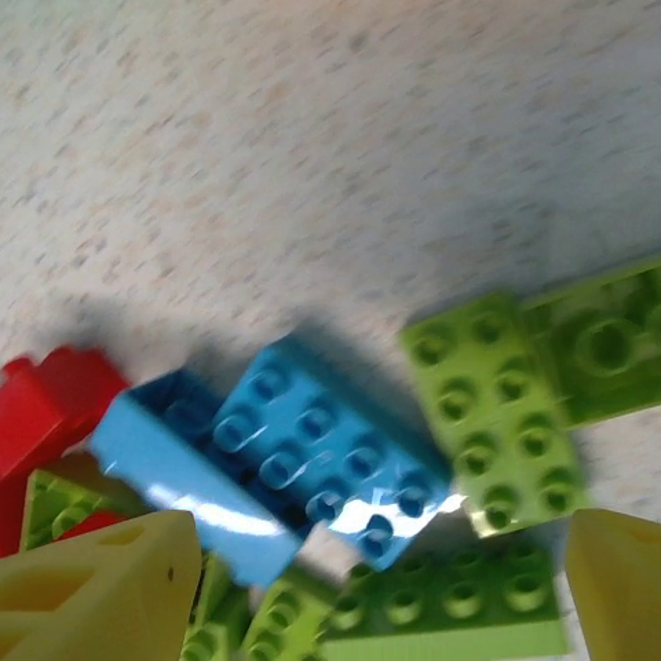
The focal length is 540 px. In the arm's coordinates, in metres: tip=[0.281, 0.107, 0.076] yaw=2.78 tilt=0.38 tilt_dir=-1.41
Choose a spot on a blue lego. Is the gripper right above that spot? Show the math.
Blue lego: pixel (318, 462)
Going straight down, the gripper lands at: (421, 434)
Gap right in the picture ≈ -0.028 m
Gap up in the picture ≈ -0.006 m
Picture right, in the arm's axes = (cos(yaw), sin(yaw)) = (cos(2.78), sin(2.78)) = (-0.935, 0.354)
Picture up, in the arm's axes = (-sin(yaw), cos(yaw)) = (-0.354, -0.935)
Move = gap right × picture right + gap up × picture up = -0.028 × (-0.935, 0.354) + (-0.006) × (-0.354, -0.935) = (0.028, -0.004) m
New position = tip + move = (0.281, 0.107) + (0.028, -0.004) = (0.309, 0.103) m
Distance to move = √(0.028² + (-0.004)²) = 0.028 m
Lined up (within 0.02 m)? 0.028 ≥ 0.02, so no
